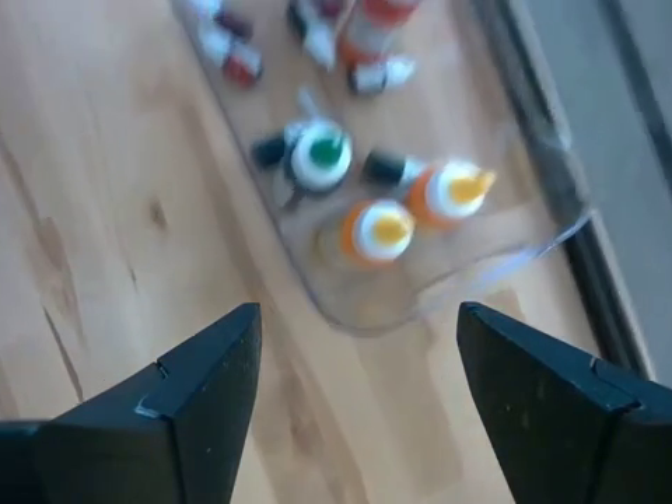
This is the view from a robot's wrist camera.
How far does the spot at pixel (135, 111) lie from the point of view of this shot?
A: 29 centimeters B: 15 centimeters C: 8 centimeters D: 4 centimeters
A
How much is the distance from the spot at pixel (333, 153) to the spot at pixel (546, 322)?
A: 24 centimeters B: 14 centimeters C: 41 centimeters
A
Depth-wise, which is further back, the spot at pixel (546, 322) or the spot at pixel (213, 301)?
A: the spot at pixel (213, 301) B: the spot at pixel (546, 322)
B
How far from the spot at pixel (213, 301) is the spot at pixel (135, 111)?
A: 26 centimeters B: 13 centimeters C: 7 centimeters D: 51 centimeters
B
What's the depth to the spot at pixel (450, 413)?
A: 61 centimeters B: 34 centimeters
B
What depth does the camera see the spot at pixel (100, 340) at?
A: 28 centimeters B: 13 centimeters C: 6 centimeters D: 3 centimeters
A
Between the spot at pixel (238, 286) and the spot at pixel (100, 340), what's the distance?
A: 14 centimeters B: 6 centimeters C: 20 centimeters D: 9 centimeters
D
